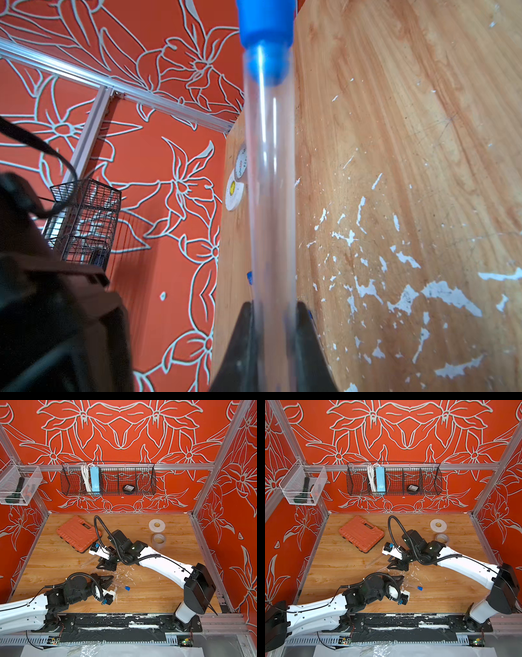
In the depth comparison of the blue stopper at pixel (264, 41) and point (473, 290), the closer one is the blue stopper at pixel (264, 41).
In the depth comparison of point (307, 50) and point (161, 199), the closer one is point (307, 50).
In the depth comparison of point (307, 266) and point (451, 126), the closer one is point (451, 126).
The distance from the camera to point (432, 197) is 17.5 cm.
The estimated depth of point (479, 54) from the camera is 15.9 cm.
